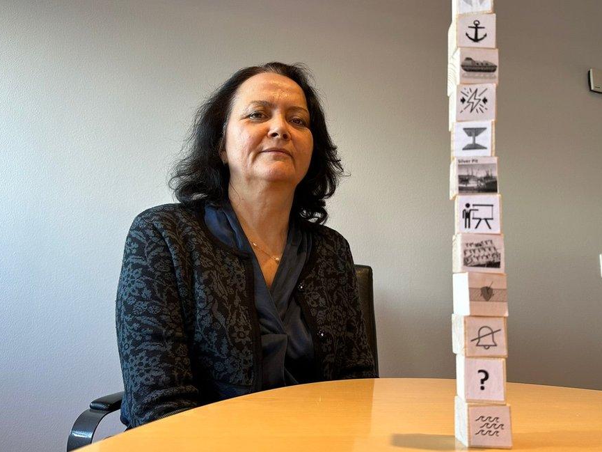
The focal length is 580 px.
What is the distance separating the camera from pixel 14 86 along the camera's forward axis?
204cm

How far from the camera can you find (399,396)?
0.96 m

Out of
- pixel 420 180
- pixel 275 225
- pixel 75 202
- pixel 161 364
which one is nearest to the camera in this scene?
pixel 161 364

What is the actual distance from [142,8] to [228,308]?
141 centimetres

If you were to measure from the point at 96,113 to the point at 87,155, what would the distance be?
6.4 inches

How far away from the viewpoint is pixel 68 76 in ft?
6.86

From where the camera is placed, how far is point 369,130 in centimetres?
243

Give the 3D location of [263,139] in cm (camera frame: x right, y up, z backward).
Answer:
(-10, 23, -153)

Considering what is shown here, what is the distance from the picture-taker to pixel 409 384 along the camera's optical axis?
1.11m

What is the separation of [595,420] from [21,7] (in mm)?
2172

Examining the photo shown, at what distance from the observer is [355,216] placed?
2.35 metres

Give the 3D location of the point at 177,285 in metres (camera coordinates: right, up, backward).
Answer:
(-0.27, -0.13, -1.29)

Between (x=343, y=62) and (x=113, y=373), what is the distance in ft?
4.99

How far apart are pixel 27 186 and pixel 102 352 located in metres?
0.63

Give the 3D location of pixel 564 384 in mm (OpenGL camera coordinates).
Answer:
(1142, -684, -2506)

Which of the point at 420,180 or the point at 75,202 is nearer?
the point at 75,202

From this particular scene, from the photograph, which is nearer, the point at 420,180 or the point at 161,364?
the point at 161,364

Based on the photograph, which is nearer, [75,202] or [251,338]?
[251,338]

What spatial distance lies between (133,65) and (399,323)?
1.44 meters

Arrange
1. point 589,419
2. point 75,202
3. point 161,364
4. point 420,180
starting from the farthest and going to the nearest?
point 420,180 > point 75,202 > point 161,364 > point 589,419

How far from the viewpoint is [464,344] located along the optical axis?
639 millimetres

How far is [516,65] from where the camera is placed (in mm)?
2667

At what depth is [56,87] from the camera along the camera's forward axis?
2079mm
